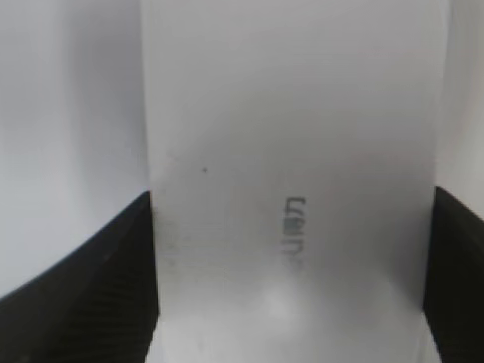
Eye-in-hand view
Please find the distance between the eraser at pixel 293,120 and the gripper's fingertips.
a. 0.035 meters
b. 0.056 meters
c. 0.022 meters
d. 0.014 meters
a
